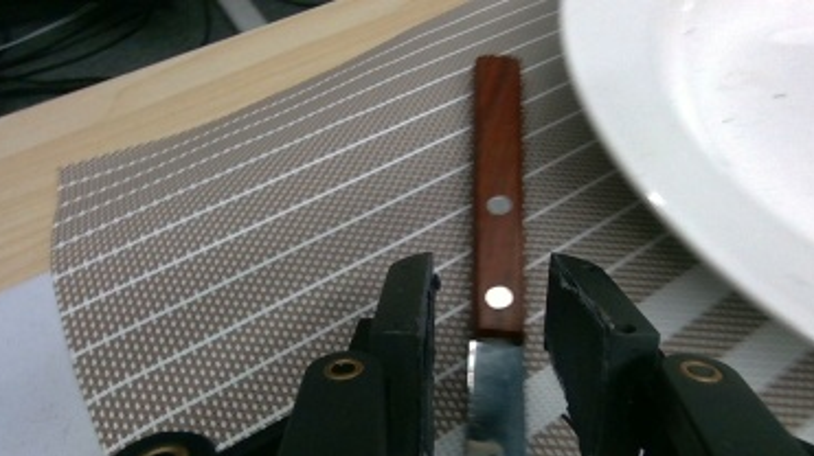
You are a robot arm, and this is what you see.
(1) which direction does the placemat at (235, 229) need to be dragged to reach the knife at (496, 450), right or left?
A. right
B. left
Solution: A
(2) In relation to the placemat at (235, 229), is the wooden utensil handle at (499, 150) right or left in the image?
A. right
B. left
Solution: A
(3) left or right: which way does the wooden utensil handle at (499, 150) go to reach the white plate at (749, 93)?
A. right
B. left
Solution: A
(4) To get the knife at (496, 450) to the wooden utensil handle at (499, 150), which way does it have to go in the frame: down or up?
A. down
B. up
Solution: B
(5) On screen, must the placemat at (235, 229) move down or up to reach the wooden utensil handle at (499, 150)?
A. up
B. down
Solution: A
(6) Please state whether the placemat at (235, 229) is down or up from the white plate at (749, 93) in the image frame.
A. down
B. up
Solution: A
